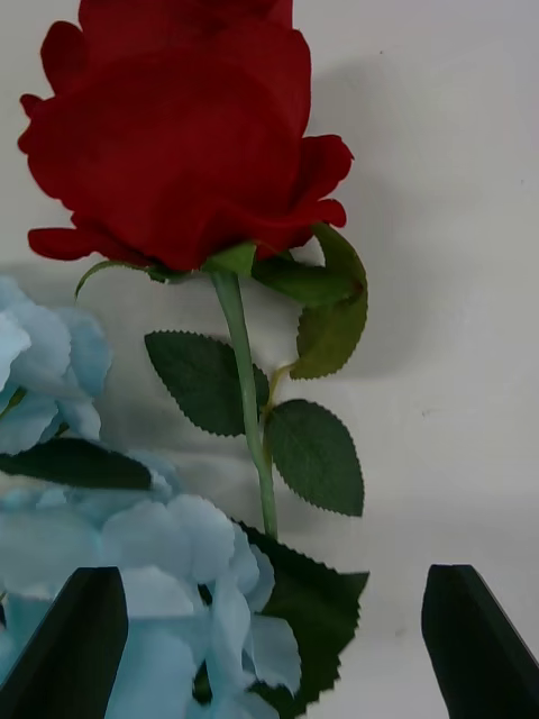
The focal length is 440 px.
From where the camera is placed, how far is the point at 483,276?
0.486 feet

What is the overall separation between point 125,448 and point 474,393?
0.15m

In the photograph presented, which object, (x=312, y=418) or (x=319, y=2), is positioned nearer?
(x=319, y=2)

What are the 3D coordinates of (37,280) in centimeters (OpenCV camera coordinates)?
(-9.8, -3.5, 18.9)

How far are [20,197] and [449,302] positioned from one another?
0.17 meters

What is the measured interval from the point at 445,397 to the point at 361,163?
0.290 feet

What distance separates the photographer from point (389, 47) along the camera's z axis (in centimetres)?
13.5

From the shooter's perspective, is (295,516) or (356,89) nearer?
(356,89)

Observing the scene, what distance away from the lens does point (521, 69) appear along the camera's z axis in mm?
129

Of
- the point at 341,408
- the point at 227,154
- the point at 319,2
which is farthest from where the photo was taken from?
the point at 341,408

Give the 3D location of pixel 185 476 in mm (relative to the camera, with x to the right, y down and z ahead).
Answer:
(-36, 53, 202)

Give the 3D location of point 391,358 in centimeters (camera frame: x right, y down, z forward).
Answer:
(4.7, -0.1, 16.4)

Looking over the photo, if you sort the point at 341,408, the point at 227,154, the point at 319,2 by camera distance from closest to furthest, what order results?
the point at 227,154
the point at 319,2
the point at 341,408

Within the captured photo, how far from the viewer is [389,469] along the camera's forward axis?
0.583ft

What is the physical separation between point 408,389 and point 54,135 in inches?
5.38

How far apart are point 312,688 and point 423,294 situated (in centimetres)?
19.9

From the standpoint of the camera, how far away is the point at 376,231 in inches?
5.97

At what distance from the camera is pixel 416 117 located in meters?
0.14

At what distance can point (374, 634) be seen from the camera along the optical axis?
20.5 cm

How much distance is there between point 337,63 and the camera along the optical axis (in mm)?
139

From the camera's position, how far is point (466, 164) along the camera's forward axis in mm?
139

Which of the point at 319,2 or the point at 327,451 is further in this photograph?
the point at 327,451

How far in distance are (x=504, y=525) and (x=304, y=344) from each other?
4.24 inches
